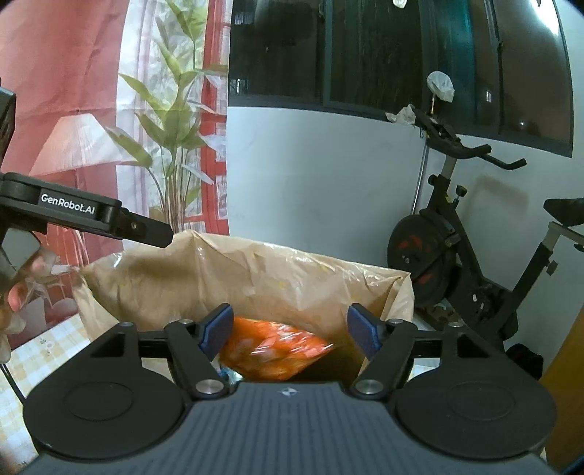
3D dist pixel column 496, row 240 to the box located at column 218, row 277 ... 1.263 metres
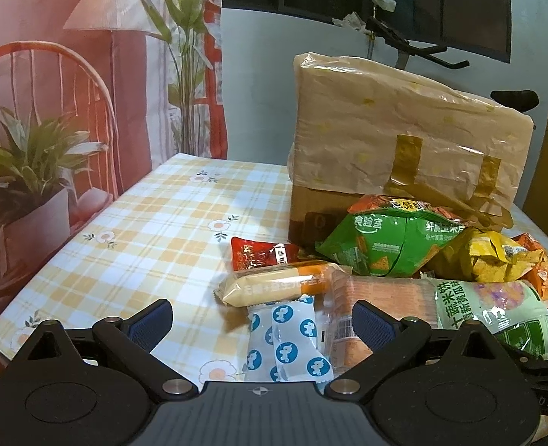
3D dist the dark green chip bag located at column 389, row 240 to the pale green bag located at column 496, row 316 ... 0.121 metres
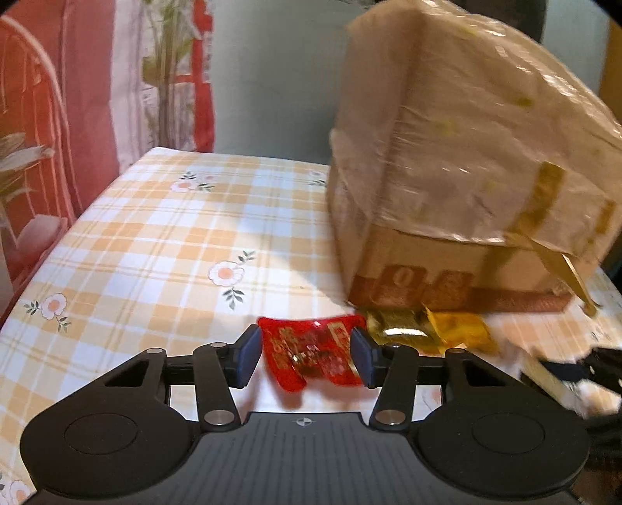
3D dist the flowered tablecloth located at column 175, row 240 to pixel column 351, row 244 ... 0.167 metres
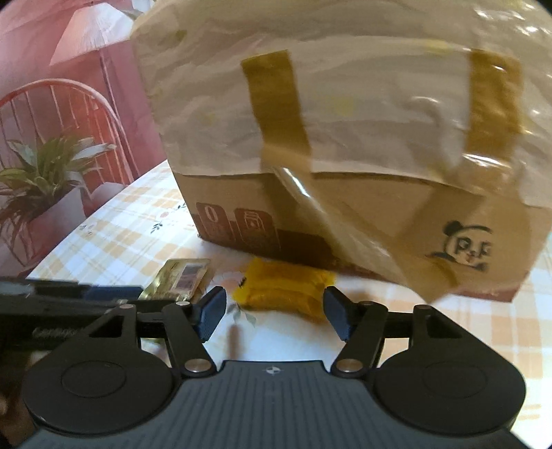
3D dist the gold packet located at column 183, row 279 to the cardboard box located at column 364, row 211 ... 0.160 metres
